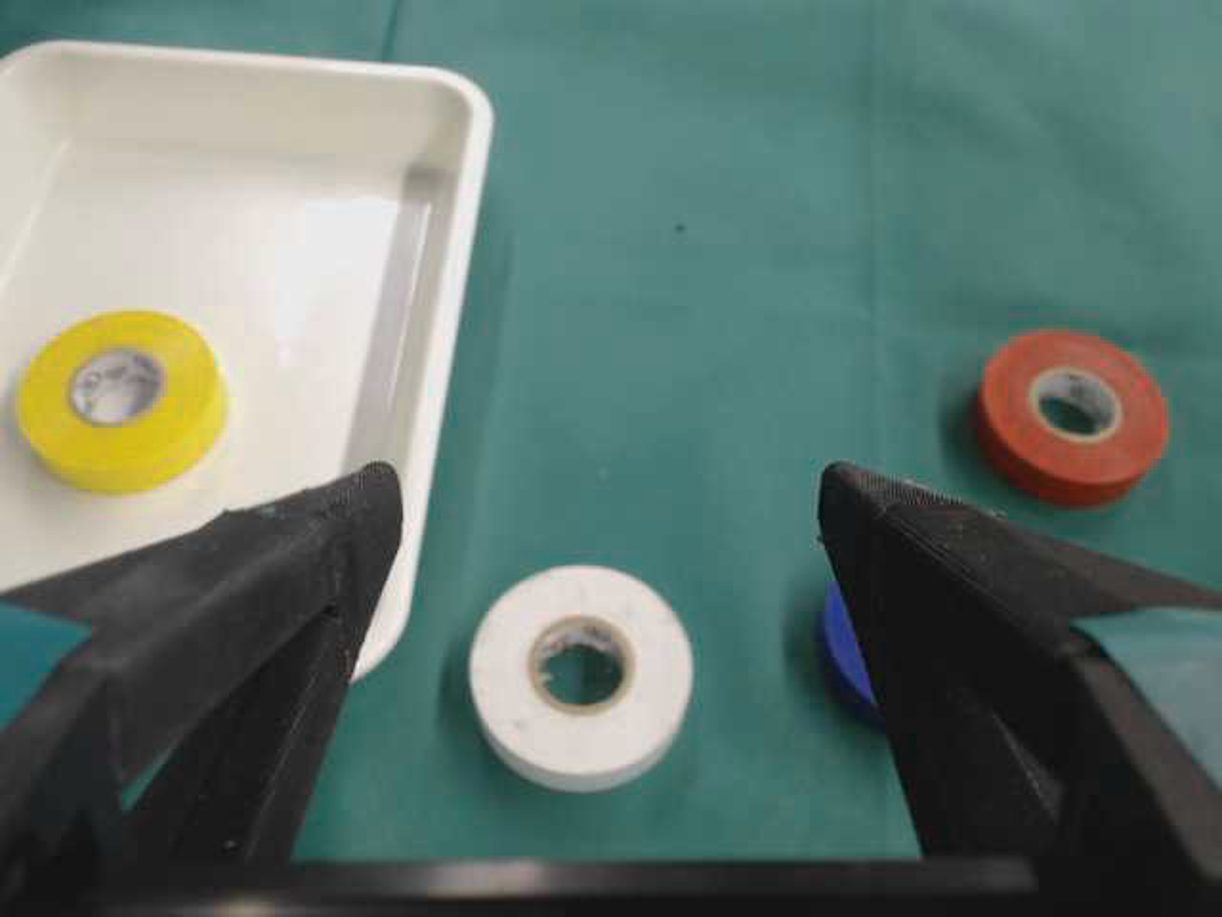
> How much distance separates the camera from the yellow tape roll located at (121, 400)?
18.7 inches.
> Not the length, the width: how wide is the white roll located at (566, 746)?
3.0 inches.
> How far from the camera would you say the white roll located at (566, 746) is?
15.8 inches.
